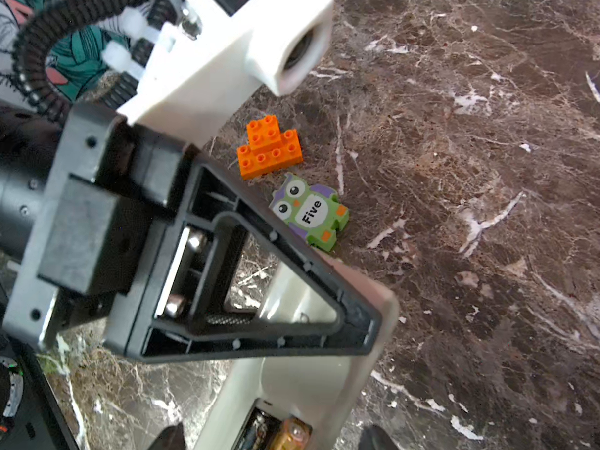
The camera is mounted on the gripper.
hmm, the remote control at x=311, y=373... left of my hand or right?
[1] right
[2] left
1
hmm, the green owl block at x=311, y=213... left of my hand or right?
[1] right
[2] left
1
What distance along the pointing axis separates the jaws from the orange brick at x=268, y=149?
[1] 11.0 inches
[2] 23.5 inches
1
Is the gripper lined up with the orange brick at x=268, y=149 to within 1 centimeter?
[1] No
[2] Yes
1
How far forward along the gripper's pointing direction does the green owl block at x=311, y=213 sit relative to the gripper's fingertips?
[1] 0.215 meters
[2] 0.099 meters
1
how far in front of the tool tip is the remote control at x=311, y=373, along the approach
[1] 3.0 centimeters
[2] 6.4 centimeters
1
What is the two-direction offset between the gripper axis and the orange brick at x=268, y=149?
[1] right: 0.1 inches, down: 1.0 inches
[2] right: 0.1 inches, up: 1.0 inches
2
